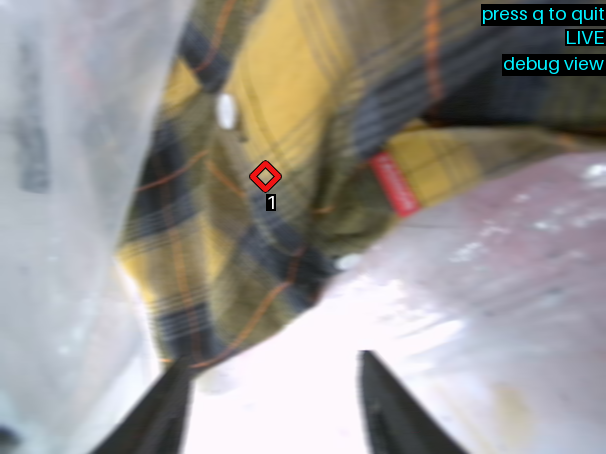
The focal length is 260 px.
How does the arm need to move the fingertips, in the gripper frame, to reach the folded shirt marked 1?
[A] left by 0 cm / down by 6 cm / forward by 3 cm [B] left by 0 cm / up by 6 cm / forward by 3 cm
B
